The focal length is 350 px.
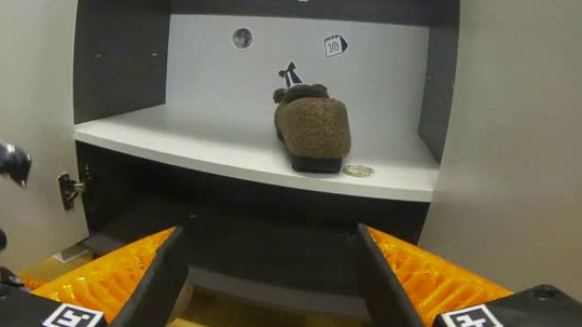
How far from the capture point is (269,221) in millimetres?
598

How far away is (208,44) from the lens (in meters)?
0.608

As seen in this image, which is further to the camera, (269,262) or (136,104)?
(136,104)

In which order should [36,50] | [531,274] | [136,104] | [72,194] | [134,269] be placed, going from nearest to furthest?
[134,269]
[531,274]
[36,50]
[72,194]
[136,104]

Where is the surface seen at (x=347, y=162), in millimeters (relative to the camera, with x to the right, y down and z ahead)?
(69, 0, 420)

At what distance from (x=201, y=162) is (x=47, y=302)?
1.051ft

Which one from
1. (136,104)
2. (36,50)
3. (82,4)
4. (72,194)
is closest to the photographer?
(36,50)

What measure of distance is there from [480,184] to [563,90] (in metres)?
0.117

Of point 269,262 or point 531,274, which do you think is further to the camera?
point 269,262

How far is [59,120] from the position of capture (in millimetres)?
383

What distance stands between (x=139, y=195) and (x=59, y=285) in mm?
549

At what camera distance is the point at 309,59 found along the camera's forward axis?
23.06 inches

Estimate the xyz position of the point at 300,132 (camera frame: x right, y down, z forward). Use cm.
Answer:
(1.0, -3.7, 36.1)

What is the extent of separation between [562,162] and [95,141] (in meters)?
0.491

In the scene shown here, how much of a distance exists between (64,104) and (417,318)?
469mm

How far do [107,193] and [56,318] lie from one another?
499 millimetres

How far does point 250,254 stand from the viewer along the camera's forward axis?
50.4 cm

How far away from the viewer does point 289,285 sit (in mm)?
440

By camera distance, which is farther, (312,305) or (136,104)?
(136,104)

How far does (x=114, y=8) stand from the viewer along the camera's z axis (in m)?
0.433

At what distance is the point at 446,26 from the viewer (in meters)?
0.403

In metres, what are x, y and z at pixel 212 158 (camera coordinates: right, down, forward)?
(-0.091, -0.005, 0.399)

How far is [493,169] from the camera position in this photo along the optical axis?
21.6 centimetres
